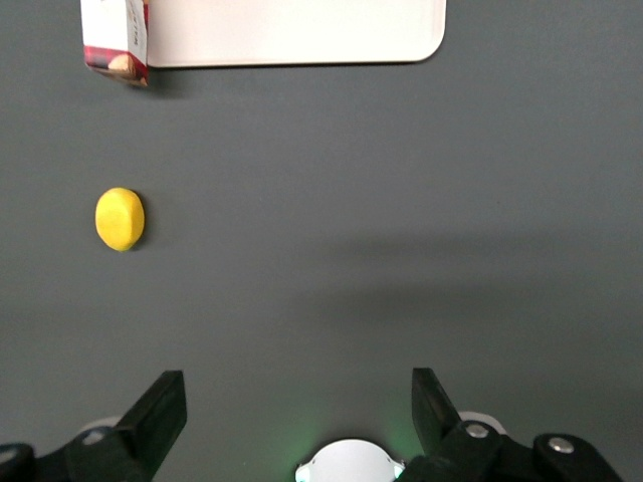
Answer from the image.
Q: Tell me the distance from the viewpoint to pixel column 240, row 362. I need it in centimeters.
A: Roughly 62.3 centimeters from the viewpoint.
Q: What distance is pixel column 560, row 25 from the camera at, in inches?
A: Pixel column 560, row 25 sits about 19.1 inches away.
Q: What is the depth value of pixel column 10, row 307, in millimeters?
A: It's about 598 millimeters away.
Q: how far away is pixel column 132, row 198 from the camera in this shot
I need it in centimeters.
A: Looks like 53.2 centimeters.
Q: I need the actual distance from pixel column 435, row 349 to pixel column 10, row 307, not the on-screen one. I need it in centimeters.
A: Around 66.4 centimeters, point to point.
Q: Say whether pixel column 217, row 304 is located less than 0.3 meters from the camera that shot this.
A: no
